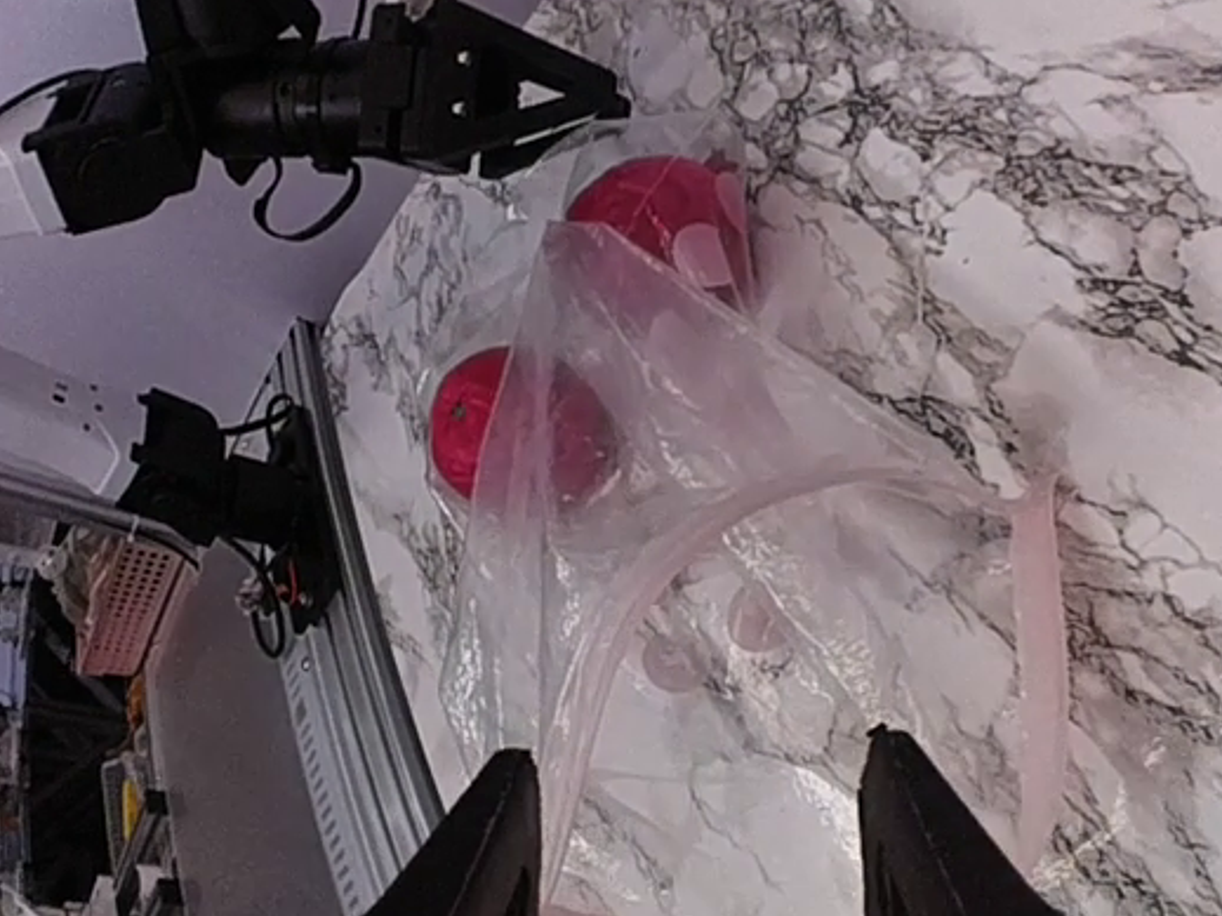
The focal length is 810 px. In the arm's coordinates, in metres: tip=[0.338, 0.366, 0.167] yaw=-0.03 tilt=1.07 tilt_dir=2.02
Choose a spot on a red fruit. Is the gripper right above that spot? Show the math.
Red fruit: pixel (457, 448)
Where the gripper would land: (1038, 731)
Error right in the image ≈ -0.198 m
Error up in the image ≈ 0.118 m
Image right, in the arm's axes = (cos(yaw), sin(yaw)) = (cos(-0.03), sin(-0.03)) = (1.000, -0.030)
Image up, in the arm's axes = (-sin(yaw), cos(yaw)) = (0.030, 1.000)
Move = error right × image right + error up × image up = -0.198 × (1.000, -0.030) + 0.118 × (0.030, 1.000) = (-0.194, 0.124) m
Target = tip + move = (0.338, 0.366) + (-0.194, 0.124) = (0.144, 0.490) m
Distance to move = √((-0.194)² + 0.124²) = 0.230 m
Lined up (within 0.02 m)? 0.230 ≥ 0.02, so no
